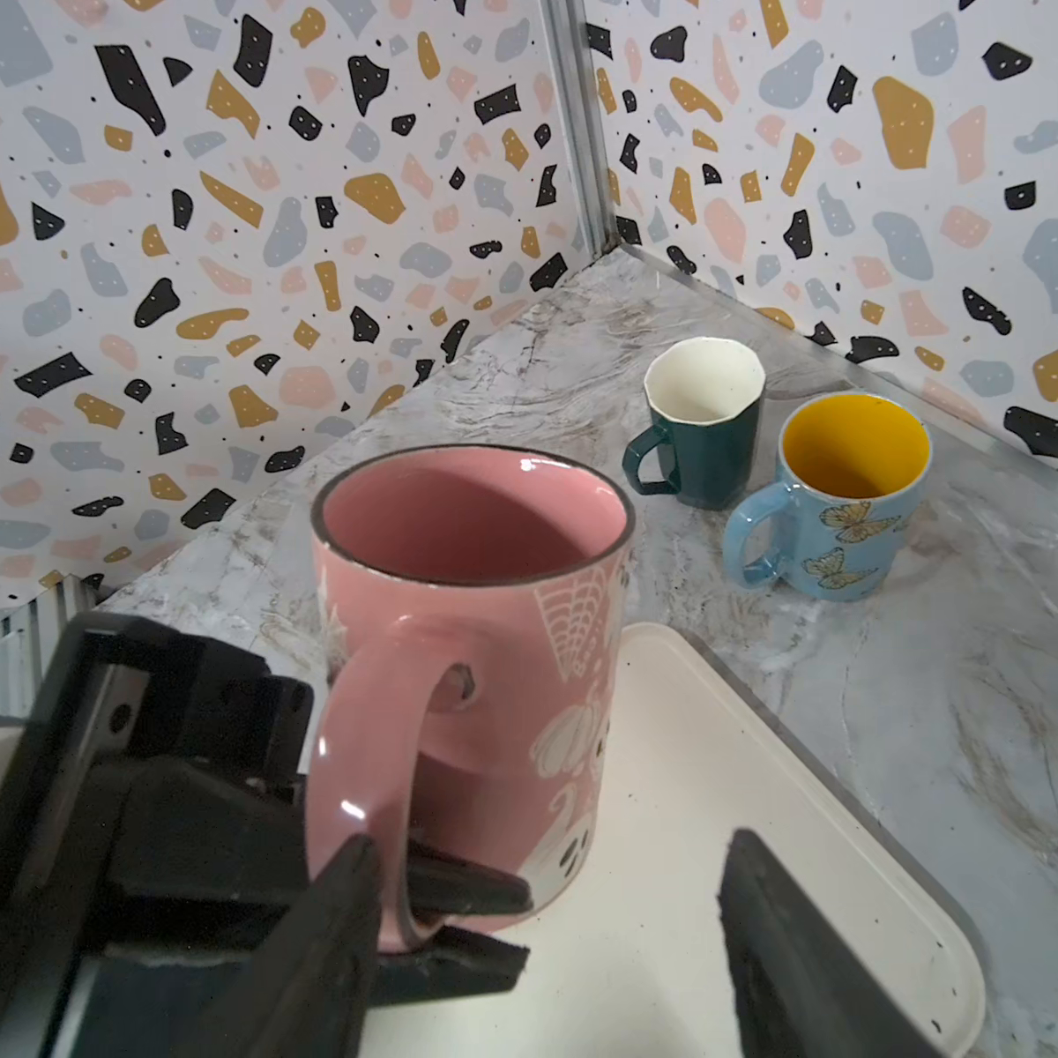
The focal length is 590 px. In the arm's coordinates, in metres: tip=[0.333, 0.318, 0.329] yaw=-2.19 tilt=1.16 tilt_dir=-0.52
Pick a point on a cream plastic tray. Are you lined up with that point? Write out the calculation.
Cream plastic tray: at (626, 986)
Where the gripper would land if it went straight down: (671, 988)
Offset right in the image ≈ -0.026 m
Offset up in the image ≈ 0.001 m
Image right, in the arm's axes = (cos(yaw), sin(yaw)) = (cos(-2.19), sin(-2.19)) = (-0.580, -0.814)
Image up, in the arm's axes = (-sin(yaw), cos(yaw)) = (0.814, -0.580)
Move = offset right · image right + offset up · image up = -0.026 · (-0.580, -0.814) + 0.001 · (0.814, -0.580) = (0.016, 0.021) m
Target = tip + move = (0.333, 0.318) + (0.016, 0.021) = (0.349, 0.339) m
Distance to move = √(0.016² + 0.021²) = 0.026 m
Lined up (within 0.02 m)? 0.026 ≥ 0.02, so no
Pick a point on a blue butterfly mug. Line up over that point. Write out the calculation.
Blue butterfly mug: at (838, 504)
Where the gripper would land if it went straight down: (671, 988)
Offset right in the image ≈ 0.131 m
Offset up in the image ≈ 0.202 m
Image right, in the arm's axes = (cos(yaw), sin(yaw)) = (cos(-2.19), sin(-2.19)) = (-0.580, -0.814)
Image up, in the arm's axes = (-sin(yaw), cos(yaw)) = (0.814, -0.580)
Move = offset right · image right + offset up · image up = 0.131 · (-0.580, -0.814) + 0.202 · (0.814, -0.580) = (0.088, -0.224) m
Target = tip + move = (0.333, 0.318) + (0.088, -0.224) = (0.421, 0.094) m
Distance to move = √(0.088² + (-0.224)²) = 0.241 m
Already lined up (within 0.02 m)? 0.241 ≥ 0.02, so no
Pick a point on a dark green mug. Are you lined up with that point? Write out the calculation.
Dark green mug: at (708, 372)
Where the gripper would land if it went straight down: (671, 988)
Offset right in the image ≈ 0.083 m
Offset up in the image ≈ 0.350 m
Image right, in the arm's axes = (cos(yaw), sin(yaw)) = (cos(-2.19), sin(-2.19)) = (-0.580, -0.814)
Image up, in the arm's axes = (-sin(yaw), cos(yaw)) = (0.814, -0.580)
Move = offset right · image right + offset up · image up = 0.083 · (-0.580, -0.814) + 0.350 · (0.814, -0.580) = (0.237, -0.271) m
Target = tip + move = (0.333, 0.318) + (0.237, -0.271) = (0.570, 0.047) m
Distance to move = √(0.237² + (-0.271)²) = 0.360 m
Lined up (within 0.02 m)? 0.360 ≥ 0.02, so no
